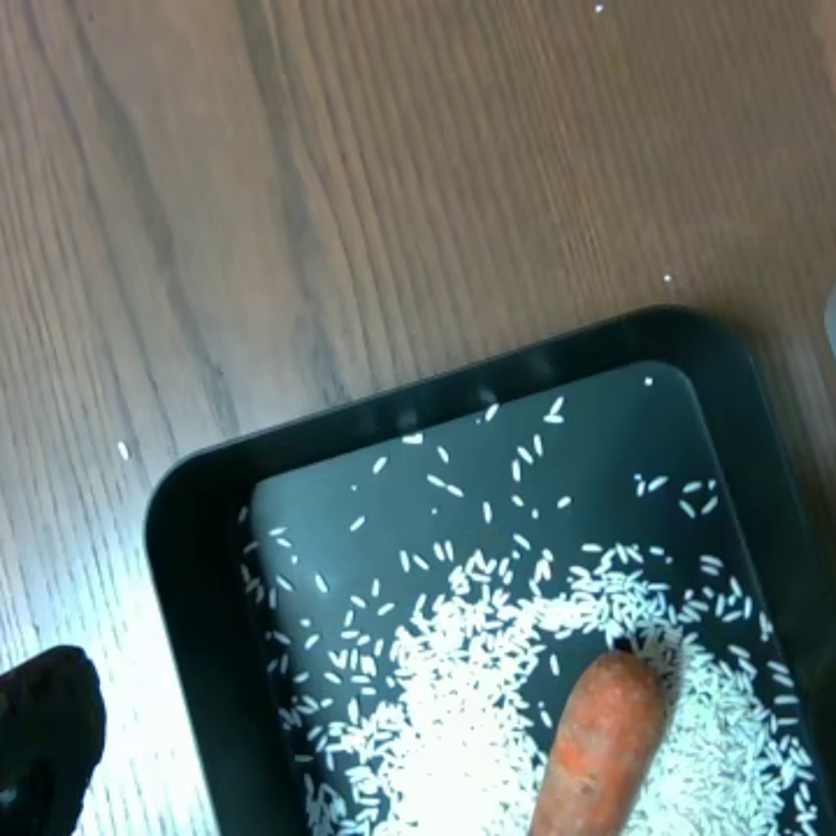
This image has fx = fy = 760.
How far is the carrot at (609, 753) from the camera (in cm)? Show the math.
Actual span ≈ 2.8 cm
Opposite edges: (555, 734), (646, 767)
Span in pixels = sqrt((646 - 555)^2 + (767 - 734)^2) = 97 px
Depth = focal length * actual span / span in pixels = 760 * 2.8 / 97 = 21.9 cm
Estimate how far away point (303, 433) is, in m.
0.244
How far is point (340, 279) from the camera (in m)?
0.268
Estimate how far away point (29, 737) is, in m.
0.083
